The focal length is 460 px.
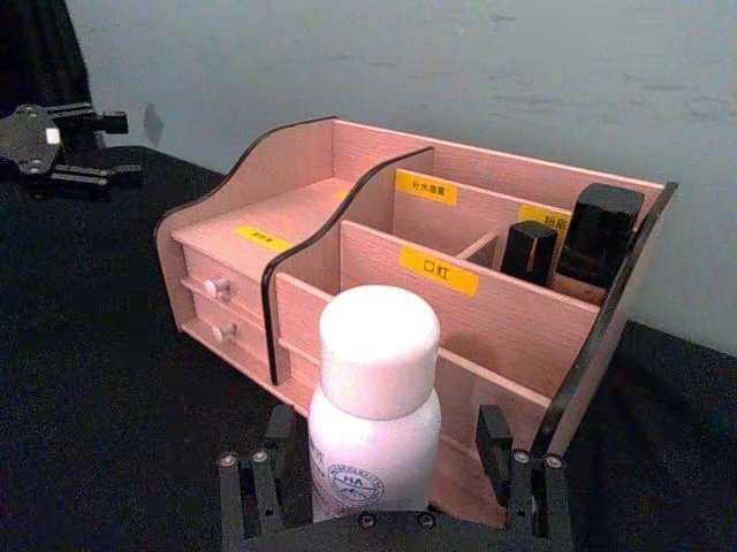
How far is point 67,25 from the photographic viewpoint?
81.1 centimetres

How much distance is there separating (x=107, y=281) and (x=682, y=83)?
0.49m

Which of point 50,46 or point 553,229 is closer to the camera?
point 553,229

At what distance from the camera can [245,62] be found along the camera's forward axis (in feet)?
1.90

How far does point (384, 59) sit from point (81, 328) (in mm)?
369

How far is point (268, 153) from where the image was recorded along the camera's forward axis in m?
0.37

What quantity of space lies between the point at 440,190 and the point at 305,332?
131 millimetres

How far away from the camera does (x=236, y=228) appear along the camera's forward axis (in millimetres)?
329

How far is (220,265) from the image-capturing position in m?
0.30

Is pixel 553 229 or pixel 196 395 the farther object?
pixel 196 395

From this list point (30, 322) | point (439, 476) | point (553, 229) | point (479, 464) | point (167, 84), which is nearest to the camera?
point (479, 464)

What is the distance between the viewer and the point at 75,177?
0.32m

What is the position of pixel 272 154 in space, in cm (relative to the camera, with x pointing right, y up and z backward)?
(-7.6, 10.0, -37.0)

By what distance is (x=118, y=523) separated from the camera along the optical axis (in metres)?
0.22

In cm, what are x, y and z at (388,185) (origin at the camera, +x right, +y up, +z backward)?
(1.6, 6.4, -32.1)

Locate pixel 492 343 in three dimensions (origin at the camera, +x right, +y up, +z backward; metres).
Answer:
(0.070, -0.037, -0.251)

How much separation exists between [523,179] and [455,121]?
140mm

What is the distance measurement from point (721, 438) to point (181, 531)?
1.019 ft

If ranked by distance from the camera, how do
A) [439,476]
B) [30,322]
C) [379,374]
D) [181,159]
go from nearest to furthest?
1. [379,374]
2. [439,476]
3. [30,322]
4. [181,159]

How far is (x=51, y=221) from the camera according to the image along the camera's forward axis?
53.0 centimetres

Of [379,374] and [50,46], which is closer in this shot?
[379,374]

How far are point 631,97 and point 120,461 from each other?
42.0 centimetres

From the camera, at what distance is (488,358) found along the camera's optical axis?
0.26 m
